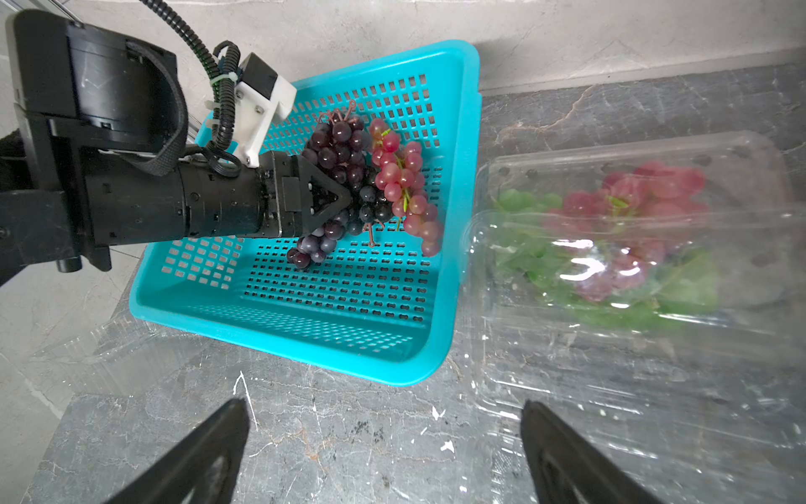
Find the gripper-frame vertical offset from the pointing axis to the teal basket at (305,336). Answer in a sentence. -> For the arm to point straight at the teal basket at (305,336), its up/down shift in the gripper's frame is 0.064m down.
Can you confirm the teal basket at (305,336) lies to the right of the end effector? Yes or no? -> no
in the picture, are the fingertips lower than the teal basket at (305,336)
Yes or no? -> Yes.
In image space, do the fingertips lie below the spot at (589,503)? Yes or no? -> No.
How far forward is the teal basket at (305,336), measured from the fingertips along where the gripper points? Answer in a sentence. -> The remaining forward travel before the fingers are even with the teal basket at (305,336) is 0.106m.
